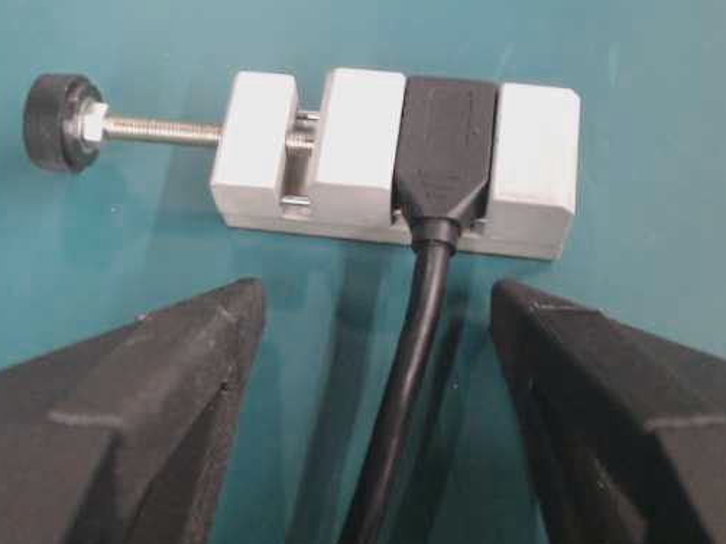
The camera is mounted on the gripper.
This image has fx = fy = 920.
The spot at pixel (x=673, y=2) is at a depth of 201 mm.
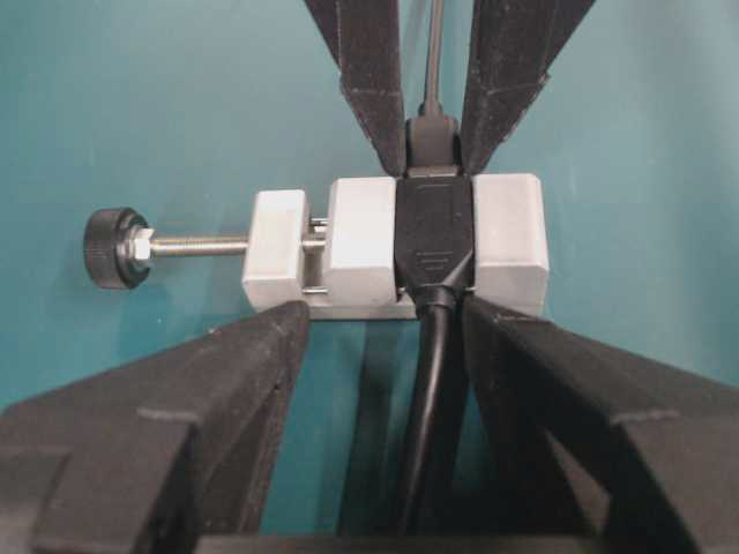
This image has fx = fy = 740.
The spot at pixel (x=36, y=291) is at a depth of 183 mm.
